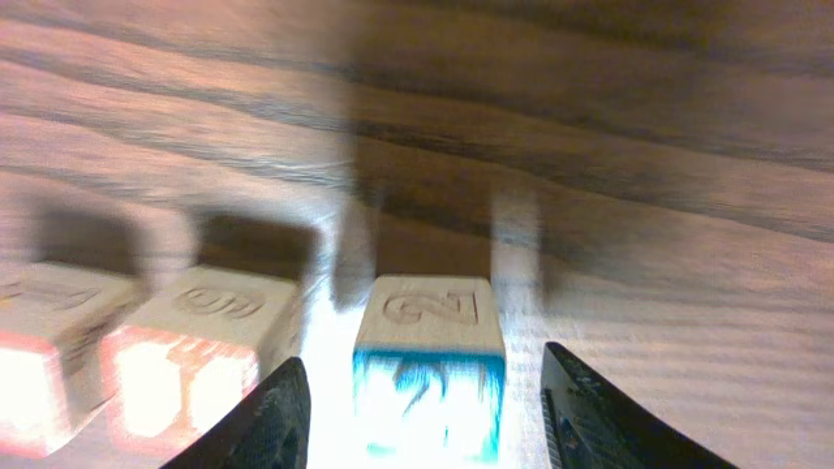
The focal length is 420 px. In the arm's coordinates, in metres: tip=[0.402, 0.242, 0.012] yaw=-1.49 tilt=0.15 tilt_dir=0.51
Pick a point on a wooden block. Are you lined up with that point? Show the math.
Wooden block: pixel (192, 351)
Spot straight below the gripper: (411, 387)
Error right in the image ≈ -0.043 m
Error up in the image ≈ 0.014 m
Image right, in the arm's axes = (cos(yaw), sin(yaw)) = (cos(-1.49), sin(-1.49)) = (0.081, -0.997)
Image up, in the arm's axes = (-sin(yaw), cos(yaw)) = (0.997, 0.081)
Move = error right × image right + error up × image up = -0.043 × (0.081, -0.997) + 0.014 × (0.997, 0.081) = (0.010, 0.044) m
Target = tip + move = (0.402, 0.242) + (0.010, 0.044) = (0.412, 0.286) m
Distance to move = √(0.010² + 0.044²) = 0.045 m
Lined up (within 0.02 m)? 0.045 ≥ 0.02, so no
